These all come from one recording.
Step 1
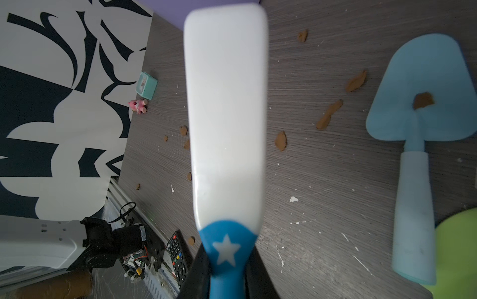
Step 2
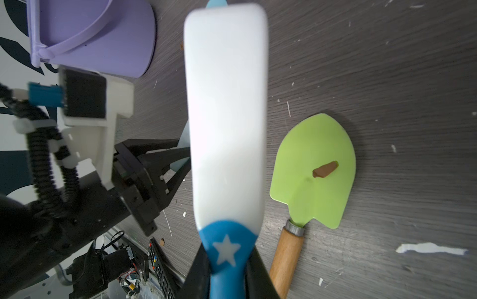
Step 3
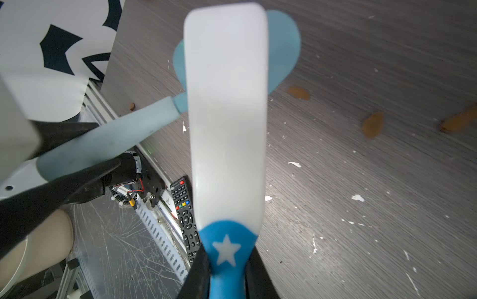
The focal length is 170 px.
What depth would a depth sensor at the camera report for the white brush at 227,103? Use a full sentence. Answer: The distance between the lens and the white brush at 227,103 is 69 mm.
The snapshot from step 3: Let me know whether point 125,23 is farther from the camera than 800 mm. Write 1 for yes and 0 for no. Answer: 0
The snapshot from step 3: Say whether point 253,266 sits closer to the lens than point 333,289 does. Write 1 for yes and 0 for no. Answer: 1
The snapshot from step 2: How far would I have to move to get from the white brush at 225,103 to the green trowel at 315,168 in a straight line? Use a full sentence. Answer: The 3D distance between the white brush at 225,103 and the green trowel at 315,168 comes to 134 mm.
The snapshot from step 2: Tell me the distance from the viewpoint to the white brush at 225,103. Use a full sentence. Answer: The white brush at 225,103 lies at roughly 67 mm from the camera.
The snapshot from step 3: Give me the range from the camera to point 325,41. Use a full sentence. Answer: The distance between the lens and point 325,41 is 199 mm.
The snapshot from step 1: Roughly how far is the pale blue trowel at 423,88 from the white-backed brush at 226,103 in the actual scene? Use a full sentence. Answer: As the crow flies, the pale blue trowel at 423,88 to the white-backed brush at 226,103 is 212 mm.
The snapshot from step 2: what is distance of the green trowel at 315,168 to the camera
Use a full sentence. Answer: The green trowel at 315,168 sits 164 mm from the camera.
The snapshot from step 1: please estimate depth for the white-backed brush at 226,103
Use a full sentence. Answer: The distance between the lens and the white-backed brush at 226,103 is 63 mm.
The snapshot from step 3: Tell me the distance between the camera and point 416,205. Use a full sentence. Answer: From where the picture was taken, point 416,205 is about 166 mm away.
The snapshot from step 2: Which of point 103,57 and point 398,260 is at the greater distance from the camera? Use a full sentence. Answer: Depth comparison of point 103,57 and point 398,260: the farther is point 103,57.
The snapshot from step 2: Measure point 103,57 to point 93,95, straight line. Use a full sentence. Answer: As the crow flies, point 103,57 to point 93,95 is 264 mm.
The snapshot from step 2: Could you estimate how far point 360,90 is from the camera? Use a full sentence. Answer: Looking through the camera, point 360,90 is about 143 mm away.
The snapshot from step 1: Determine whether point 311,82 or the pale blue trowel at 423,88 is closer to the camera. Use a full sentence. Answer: Of point 311,82 and the pale blue trowel at 423,88, the shallower in depth is the pale blue trowel at 423,88.
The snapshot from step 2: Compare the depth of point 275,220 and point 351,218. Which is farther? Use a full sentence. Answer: Of the pair point 275,220 and point 351,218, the one farther out is point 275,220.
